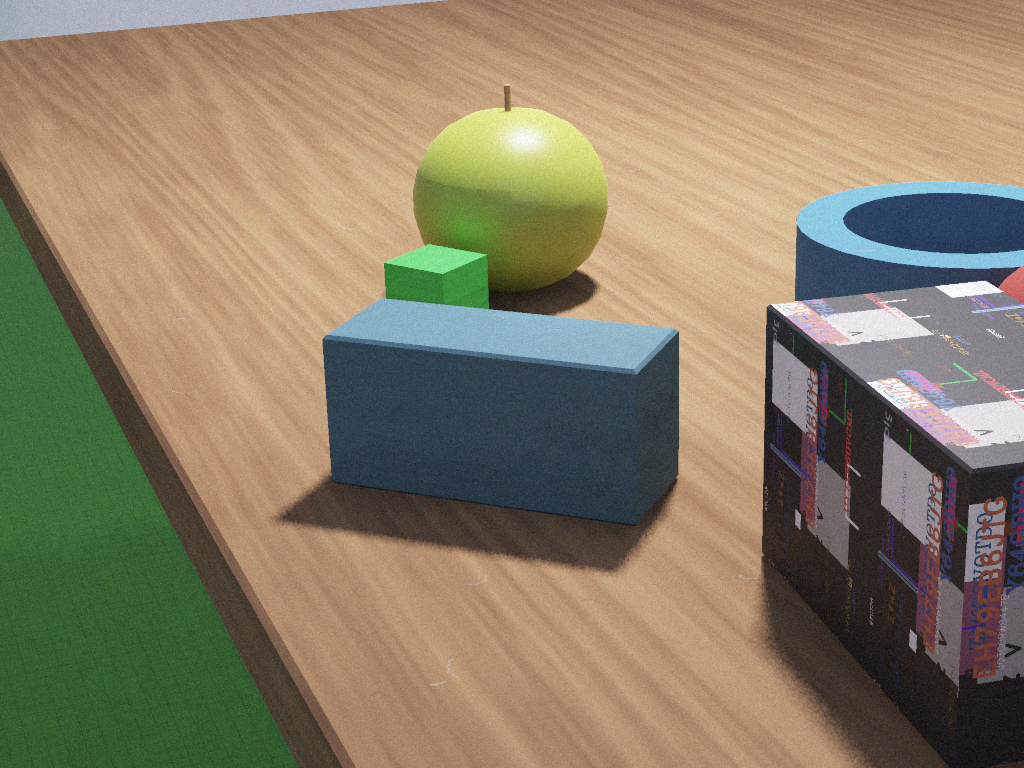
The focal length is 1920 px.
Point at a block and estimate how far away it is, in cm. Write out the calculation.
Location: (504, 408)
Edge pixels: (326, 393), (678, 429)
Apparent size = sqrt((678 - 326)**2 + (429 - 393)**2) = 354 px
Physical size ~ 10.5 cm
Distance = focal length * physical size / apparent size = 1920 * 10.5 / 354 = 56.9 cm
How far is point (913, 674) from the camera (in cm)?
43.6
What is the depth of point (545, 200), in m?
0.714
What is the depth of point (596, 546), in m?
0.536
